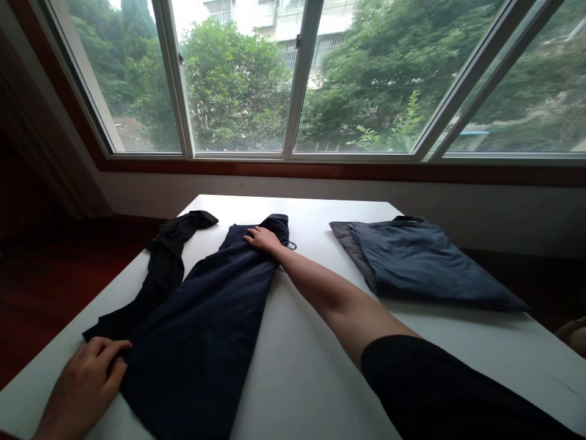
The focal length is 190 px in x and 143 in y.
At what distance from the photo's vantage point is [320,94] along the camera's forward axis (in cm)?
801.0

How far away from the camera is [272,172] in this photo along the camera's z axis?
1541 mm

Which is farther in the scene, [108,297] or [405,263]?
[405,263]

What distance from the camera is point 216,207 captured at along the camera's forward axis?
2.701ft

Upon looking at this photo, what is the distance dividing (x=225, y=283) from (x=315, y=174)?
138.2cm

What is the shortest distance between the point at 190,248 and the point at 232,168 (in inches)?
45.46

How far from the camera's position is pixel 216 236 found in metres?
0.62

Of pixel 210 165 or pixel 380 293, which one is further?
pixel 210 165

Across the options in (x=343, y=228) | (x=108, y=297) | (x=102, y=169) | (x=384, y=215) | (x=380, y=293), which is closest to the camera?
(x=108, y=297)

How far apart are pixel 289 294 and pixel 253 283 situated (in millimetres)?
89

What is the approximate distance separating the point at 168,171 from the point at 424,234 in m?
1.66

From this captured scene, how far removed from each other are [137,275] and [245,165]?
129.5 centimetres

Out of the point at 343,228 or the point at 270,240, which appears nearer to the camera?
the point at 270,240

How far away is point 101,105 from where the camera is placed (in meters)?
1.02

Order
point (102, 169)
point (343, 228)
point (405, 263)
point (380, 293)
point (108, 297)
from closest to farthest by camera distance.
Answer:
point (108, 297) < point (380, 293) < point (405, 263) < point (343, 228) < point (102, 169)

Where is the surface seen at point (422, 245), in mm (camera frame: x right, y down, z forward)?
(332, 95, 695)

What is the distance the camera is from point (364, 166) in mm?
1493

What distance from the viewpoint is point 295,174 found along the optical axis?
5.225 ft

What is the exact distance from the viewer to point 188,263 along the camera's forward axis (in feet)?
1.58

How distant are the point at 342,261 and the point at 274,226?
0.784ft

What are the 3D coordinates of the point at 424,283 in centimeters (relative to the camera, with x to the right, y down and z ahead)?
(27.0, 18.6, 55.9)

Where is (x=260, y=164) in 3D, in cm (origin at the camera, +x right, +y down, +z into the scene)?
(-24.2, -55.0, 144.4)

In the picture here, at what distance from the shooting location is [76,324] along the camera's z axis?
0.27 meters
